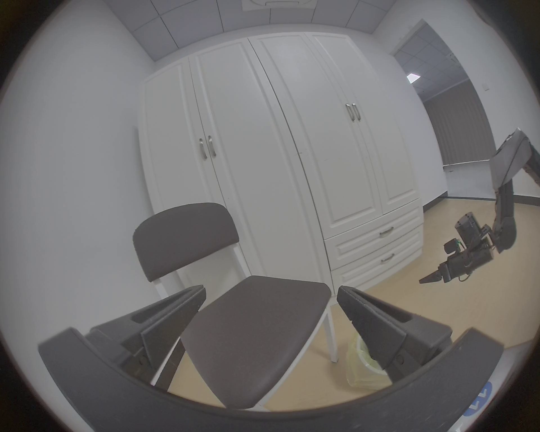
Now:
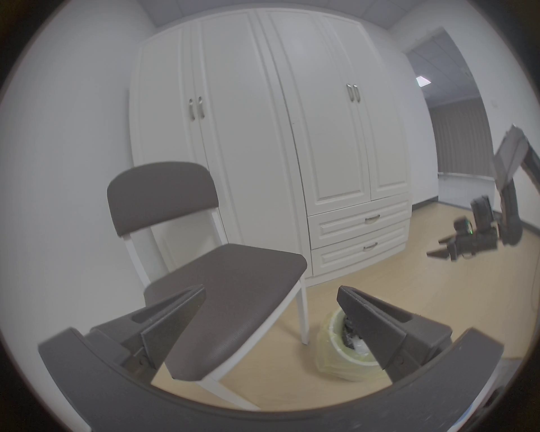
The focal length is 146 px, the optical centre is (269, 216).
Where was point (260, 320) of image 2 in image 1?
[298, 350]
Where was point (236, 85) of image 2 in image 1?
[242, 121]
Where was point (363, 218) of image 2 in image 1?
[377, 233]
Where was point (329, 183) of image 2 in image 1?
[341, 205]
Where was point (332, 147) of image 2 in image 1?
[339, 170]
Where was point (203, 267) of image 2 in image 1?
[233, 303]
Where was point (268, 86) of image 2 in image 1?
[271, 119]
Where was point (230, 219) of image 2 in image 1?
[251, 251]
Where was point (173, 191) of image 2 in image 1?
[196, 233]
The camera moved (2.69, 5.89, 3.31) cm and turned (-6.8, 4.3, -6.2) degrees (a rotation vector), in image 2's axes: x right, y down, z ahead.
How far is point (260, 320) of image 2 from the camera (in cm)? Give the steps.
Match in image 1: (298, 350)
Lens distortion: too large to triangulate
Depth by eye ≈ 22.2 cm
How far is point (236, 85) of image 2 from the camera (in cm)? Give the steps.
Match in image 1: (242, 121)
Lens distortion: too large to triangulate
Depth by eye ≈ 51.8 cm
